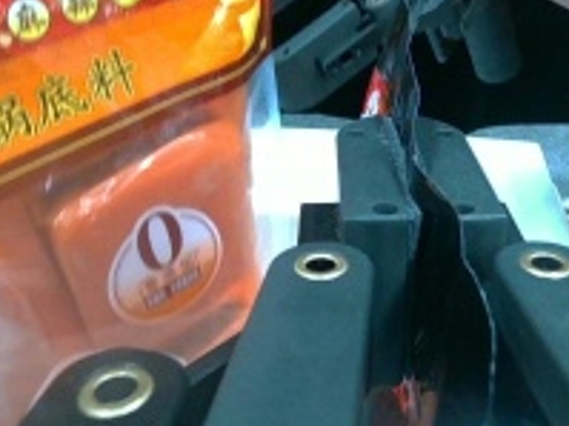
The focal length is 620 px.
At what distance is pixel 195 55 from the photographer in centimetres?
16.0

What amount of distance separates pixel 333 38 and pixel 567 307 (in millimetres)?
162

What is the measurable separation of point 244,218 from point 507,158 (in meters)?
0.258

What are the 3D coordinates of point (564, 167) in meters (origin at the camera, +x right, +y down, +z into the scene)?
(0.703, -0.115, 1.487)

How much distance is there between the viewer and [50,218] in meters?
0.151

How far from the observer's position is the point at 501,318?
2.88 inches

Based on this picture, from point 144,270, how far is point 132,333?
19 mm

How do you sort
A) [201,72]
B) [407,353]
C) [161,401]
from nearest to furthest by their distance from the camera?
[161,401]
[407,353]
[201,72]

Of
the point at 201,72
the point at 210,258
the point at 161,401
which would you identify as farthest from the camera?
the point at 210,258

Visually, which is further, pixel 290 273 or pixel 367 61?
pixel 367 61

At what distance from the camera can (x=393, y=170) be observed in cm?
9.9

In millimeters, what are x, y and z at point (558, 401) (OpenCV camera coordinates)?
(27, 19, 59)

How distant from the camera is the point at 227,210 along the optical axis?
0.600 ft

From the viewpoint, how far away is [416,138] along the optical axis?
4.21 inches

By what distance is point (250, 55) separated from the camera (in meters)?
0.172

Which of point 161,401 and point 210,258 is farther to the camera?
point 210,258

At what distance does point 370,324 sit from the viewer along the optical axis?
0.071 metres

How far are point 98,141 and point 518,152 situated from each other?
0.315 meters

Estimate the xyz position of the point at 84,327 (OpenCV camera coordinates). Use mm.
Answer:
(-51, 29, 167)

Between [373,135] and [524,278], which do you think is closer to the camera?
[524,278]

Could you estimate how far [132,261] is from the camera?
16.9 centimetres

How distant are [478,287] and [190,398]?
0.126 feet

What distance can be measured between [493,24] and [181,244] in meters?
0.200
